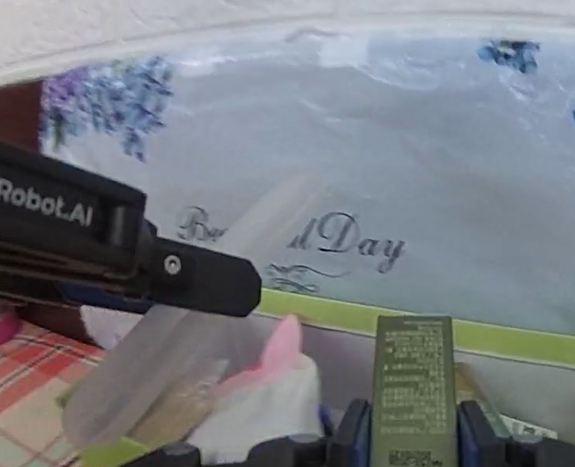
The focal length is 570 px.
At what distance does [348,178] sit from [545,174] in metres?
0.114

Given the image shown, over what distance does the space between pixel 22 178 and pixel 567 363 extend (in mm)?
285

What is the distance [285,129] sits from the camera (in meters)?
0.349

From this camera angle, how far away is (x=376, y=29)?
1.055ft

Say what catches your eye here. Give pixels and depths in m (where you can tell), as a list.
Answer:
- frosted tube (137,378)
- slim olive-green carton (413,409): 0.127 m
- box (532,340): 0.293 m

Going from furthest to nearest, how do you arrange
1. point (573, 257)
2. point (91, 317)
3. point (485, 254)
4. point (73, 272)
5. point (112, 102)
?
point (91, 317) > point (112, 102) > point (485, 254) > point (573, 257) > point (73, 272)

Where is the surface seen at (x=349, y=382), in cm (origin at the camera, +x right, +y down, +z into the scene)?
(3.9, 9.8, 36.8)

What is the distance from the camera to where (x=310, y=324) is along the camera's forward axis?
374mm

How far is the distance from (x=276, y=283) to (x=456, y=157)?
156 millimetres

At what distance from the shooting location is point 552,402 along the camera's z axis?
294 mm

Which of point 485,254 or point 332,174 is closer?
point 485,254

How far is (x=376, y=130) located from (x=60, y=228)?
23.7cm

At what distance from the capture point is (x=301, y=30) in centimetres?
34.7

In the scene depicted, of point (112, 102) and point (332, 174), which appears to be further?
point (112, 102)

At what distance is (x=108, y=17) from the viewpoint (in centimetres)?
43.4

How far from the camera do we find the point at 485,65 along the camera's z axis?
276 millimetres

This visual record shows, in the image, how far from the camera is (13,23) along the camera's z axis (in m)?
0.507

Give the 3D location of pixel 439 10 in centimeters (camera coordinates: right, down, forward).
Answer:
(8.1, -12.7, 30.1)
